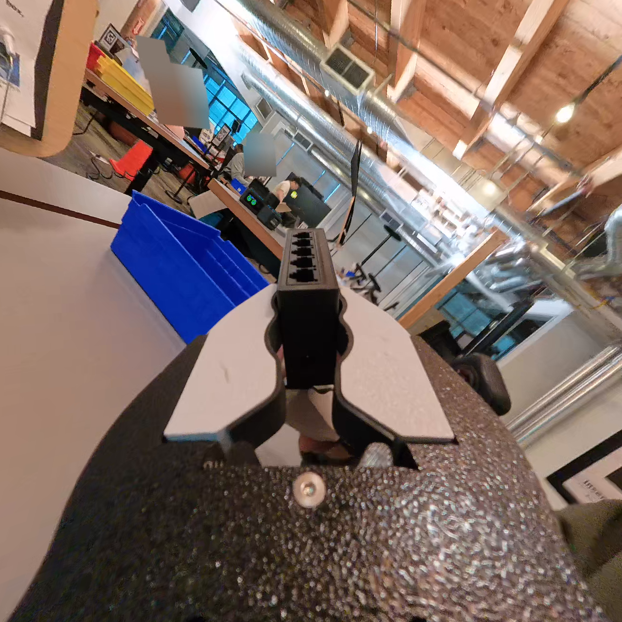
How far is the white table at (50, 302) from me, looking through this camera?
around 27.6 cm
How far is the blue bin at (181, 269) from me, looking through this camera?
around 36.9 cm
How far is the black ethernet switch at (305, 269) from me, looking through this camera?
around 11.1 cm
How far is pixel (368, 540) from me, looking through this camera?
around 4.3 cm
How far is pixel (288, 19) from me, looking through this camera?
around 354.6 cm
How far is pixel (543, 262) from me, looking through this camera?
around 293.1 cm
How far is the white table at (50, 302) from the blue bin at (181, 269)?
around 14.1 cm
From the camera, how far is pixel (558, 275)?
around 289.2 cm
